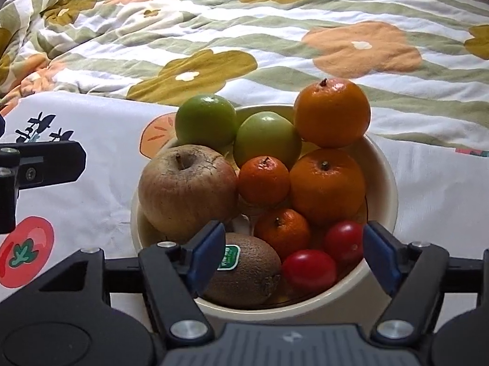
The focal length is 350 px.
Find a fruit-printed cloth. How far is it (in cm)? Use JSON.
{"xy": [465, 202], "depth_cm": 26.4}
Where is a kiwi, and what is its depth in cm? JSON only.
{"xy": [245, 285], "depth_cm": 19.3}
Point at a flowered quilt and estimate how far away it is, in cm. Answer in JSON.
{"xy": [446, 71], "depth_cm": 71.0}
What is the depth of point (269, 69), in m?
0.728
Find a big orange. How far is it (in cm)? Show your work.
Position in the image: (326, 179)
Edge pixels: (326, 149), (329, 224)
Size in pixels = √((329 − 326)² + (224 − 149)²) = 75 px
True size ≈ 5.4 cm
Depth = focal length × true size / size in pixels = 350 × 5.4 / 75 = 25.2 cm
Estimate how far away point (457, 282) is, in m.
0.083
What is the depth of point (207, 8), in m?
1.053
